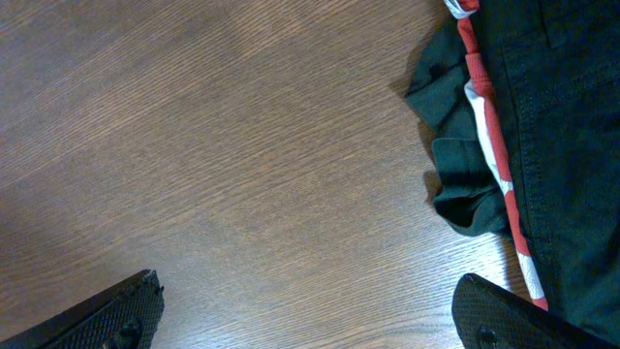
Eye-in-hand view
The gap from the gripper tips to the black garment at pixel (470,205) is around 0.190 metres.
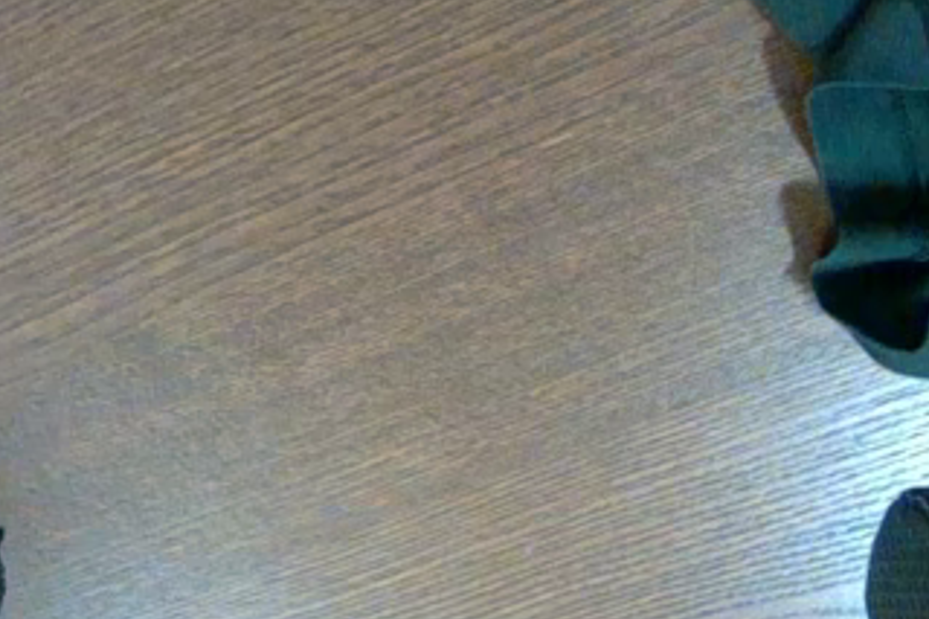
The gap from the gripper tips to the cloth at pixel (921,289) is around 0.190 metres.
